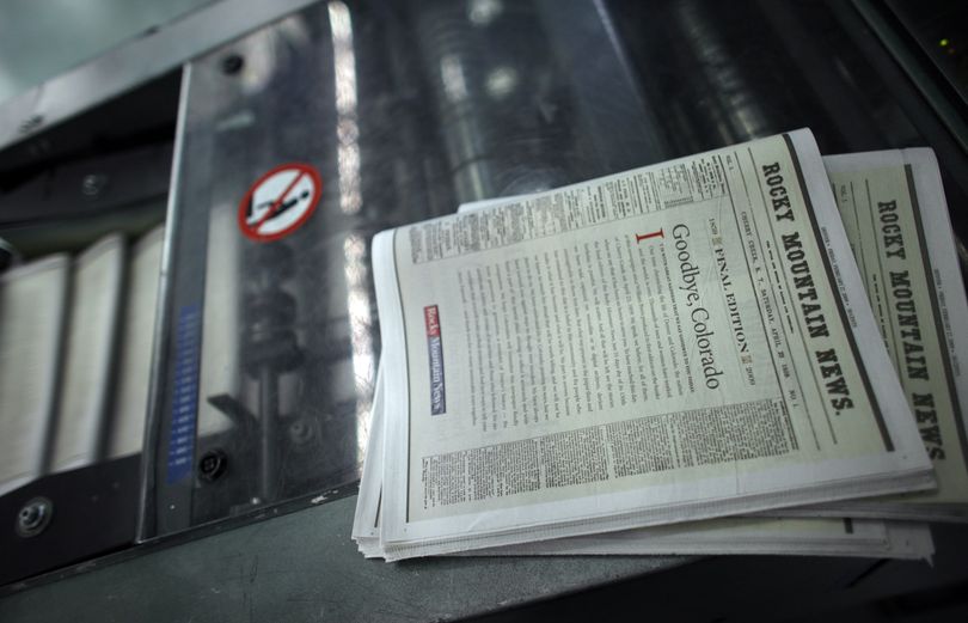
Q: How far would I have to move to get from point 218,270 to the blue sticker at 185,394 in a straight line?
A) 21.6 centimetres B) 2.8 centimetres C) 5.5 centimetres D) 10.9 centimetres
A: D)
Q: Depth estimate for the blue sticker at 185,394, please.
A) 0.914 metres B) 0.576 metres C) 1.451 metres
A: B)
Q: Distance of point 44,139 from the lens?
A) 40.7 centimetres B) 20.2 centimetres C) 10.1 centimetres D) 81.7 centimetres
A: D)
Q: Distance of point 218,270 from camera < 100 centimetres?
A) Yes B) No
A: A)
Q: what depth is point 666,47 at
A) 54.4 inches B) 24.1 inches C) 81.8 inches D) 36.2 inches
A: B)
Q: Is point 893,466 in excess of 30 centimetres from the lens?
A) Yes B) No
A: A)
